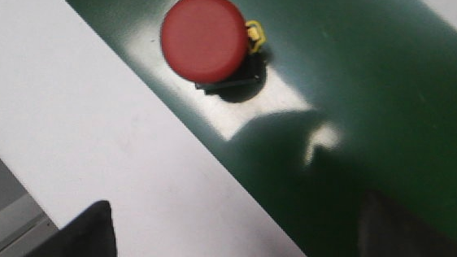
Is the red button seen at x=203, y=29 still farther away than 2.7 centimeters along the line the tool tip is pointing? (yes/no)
Yes

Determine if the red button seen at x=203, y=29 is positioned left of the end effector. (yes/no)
Yes

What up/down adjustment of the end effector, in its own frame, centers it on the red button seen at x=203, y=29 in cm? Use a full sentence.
The gripper's vertical error to the red button seen at x=203, y=29, expressed in its own frame, is 5.0 centimeters up.

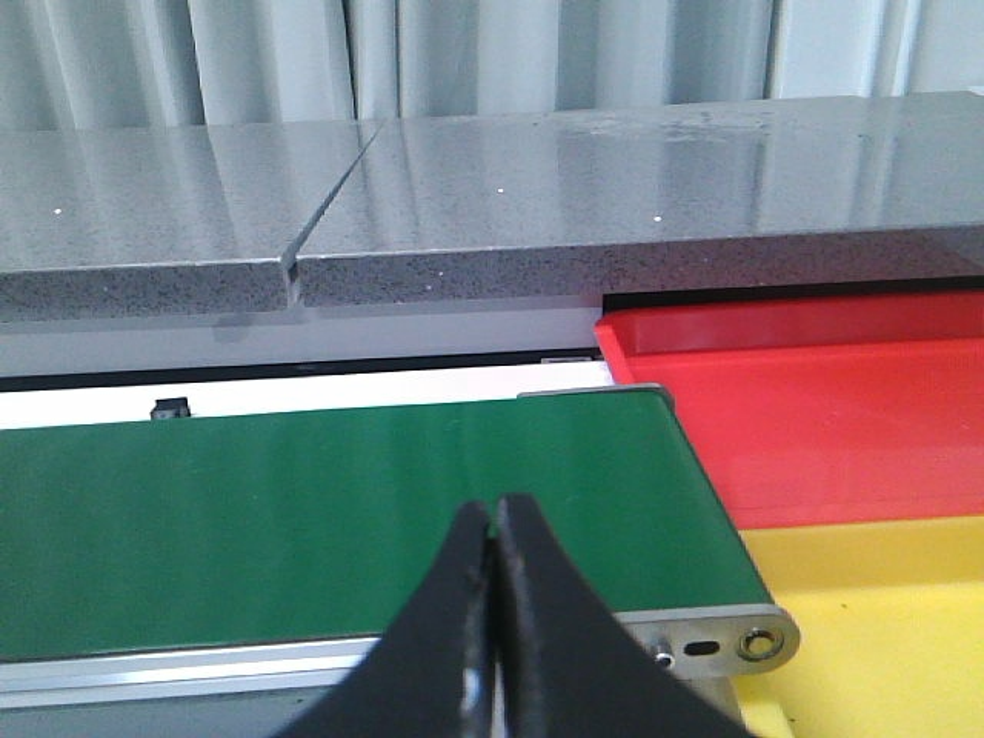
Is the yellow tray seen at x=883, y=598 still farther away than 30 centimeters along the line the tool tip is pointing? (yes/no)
No

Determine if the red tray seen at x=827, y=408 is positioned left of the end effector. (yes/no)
No

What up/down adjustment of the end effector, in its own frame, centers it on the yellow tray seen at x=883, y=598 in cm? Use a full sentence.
The gripper's vertical error to the yellow tray seen at x=883, y=598, expressed in its own frame, is 14.4 centimeters down.

